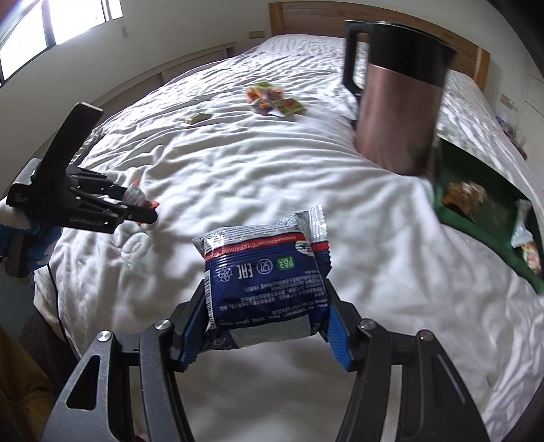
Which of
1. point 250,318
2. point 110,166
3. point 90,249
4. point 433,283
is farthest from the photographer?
point 110,166

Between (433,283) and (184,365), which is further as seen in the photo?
(433,283)

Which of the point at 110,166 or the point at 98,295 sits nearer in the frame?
the point at 98,295

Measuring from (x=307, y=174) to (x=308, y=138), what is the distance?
9.7cm

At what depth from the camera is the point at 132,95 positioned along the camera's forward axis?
1017mm

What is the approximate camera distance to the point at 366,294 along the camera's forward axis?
164 millimetres

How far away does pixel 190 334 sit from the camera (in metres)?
0.072

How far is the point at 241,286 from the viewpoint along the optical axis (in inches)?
3.62

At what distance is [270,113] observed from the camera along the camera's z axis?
37.7 centimetres

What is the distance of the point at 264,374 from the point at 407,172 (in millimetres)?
336

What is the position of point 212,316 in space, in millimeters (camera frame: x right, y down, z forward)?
(-27, 43, 86)

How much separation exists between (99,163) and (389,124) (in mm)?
593

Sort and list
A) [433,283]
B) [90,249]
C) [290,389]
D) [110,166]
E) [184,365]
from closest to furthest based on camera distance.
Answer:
[184,365] → [290,389] → [433,283] → [90,249] → [110,166]

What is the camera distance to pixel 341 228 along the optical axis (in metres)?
0.208

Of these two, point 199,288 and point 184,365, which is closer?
point 184,365

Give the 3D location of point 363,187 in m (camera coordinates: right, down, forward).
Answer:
(0.114, -0.042, 0.243)

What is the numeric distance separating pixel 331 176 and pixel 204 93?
21.13 inches

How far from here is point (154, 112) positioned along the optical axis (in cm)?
48.5

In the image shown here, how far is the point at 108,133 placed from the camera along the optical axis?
0.458 metres

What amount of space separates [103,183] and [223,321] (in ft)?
0.762

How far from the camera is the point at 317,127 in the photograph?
0.346 metres

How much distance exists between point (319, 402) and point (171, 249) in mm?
205

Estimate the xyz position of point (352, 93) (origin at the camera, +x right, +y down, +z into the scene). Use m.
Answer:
(0.152, -0.237, 0.323)
